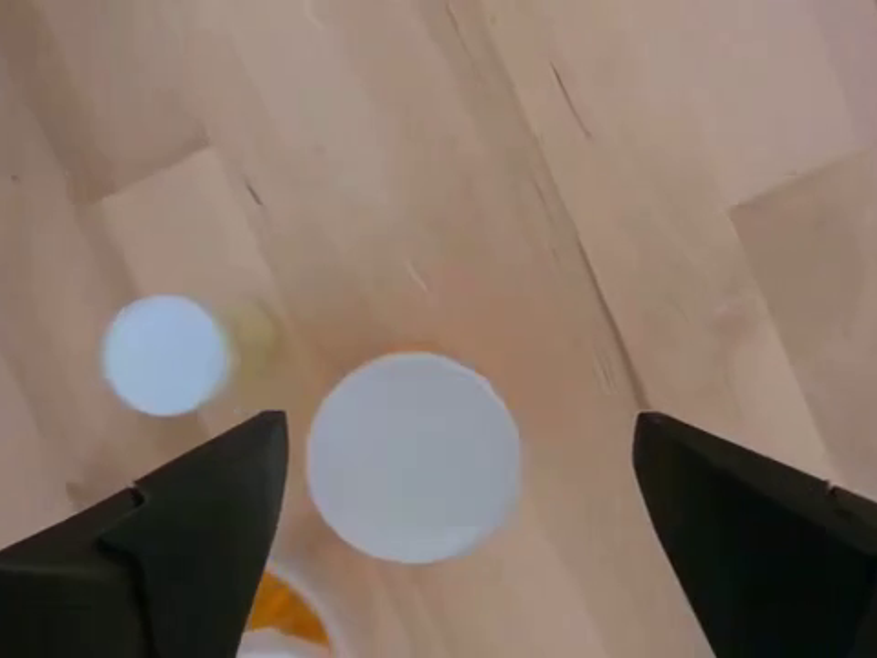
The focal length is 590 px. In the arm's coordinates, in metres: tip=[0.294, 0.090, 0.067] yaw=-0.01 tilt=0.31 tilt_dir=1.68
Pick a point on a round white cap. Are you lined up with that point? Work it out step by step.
Round white cap: at (413, 430)
Where the gripper would land: (467, 417)
Gap right in the image ≈ -0.011 m
Gap up in the image ≈ -0.003 m
Image right, in the arm's axes = (cos(yaw), sin(yaw)) = (cos(-0.01), sin(-0.01)) = (1.000, -0.010)
Image up, in the arm's axes = (-sin(yaw), cos(yaw)) = (0.010, 1.000)
Move = gap right * image right + gap up * image up = -0.011 * (1.000, -0.010) + (-0.003) * (0.010, 1.000) = (-0.011, -0.003) m
New position = tip + move = (0.294, 0.090) + (-0.011, -0.003) = (0.283, 0.087) m
Distance to move = sqrt((-0.011)^2 + (-0.003)^2) = 0.011 m
Lined up (within 0.02 m)? 0.011 < 0.02, so yes
